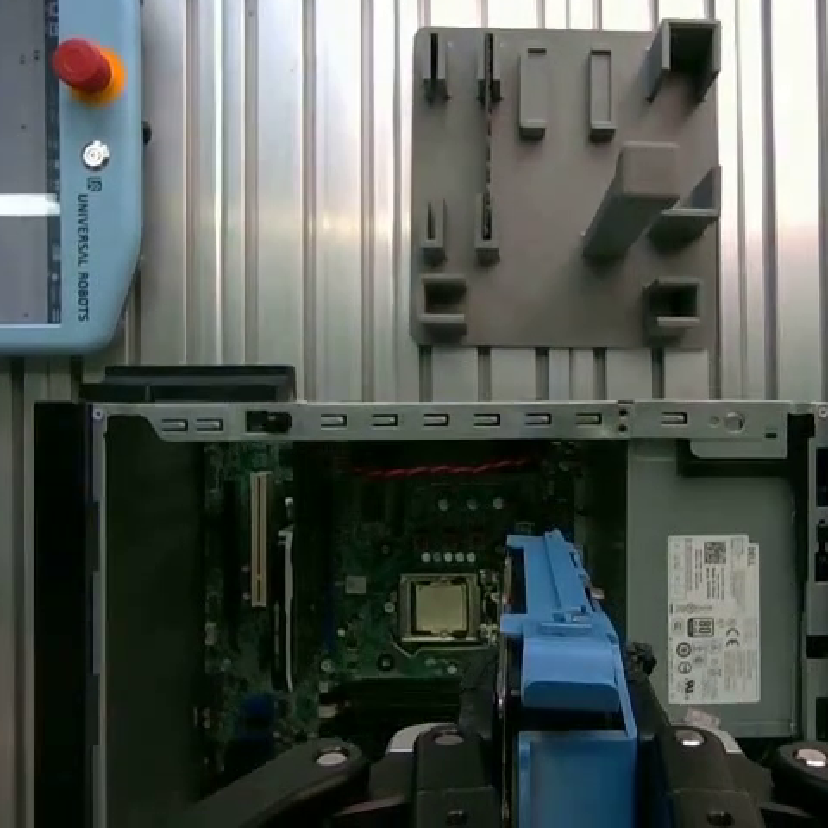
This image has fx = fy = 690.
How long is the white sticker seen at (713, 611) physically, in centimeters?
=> ~7.8 centimeters
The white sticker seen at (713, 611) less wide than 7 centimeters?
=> yep
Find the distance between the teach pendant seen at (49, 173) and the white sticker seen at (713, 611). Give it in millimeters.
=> ~469 millimeters
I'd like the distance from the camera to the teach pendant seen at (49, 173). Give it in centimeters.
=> ~42.7 centimeters
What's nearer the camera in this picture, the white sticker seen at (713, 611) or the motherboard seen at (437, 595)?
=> the white sticker
